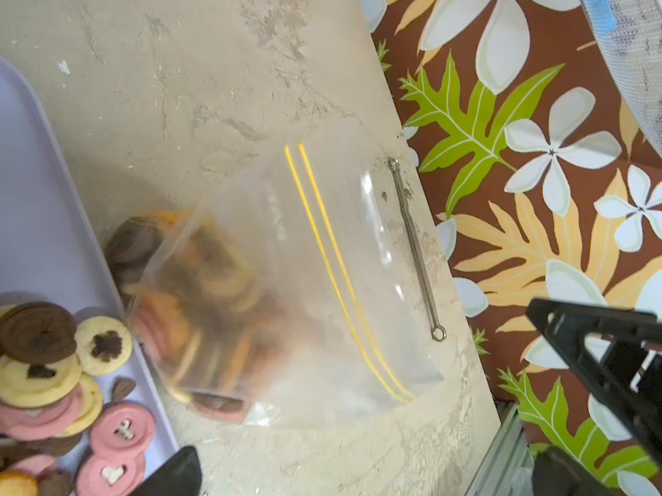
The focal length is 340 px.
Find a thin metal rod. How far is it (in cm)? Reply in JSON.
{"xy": [438, 332], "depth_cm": 46.9}
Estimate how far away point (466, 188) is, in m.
0.56
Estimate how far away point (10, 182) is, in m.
0.19
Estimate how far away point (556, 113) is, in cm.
46.3
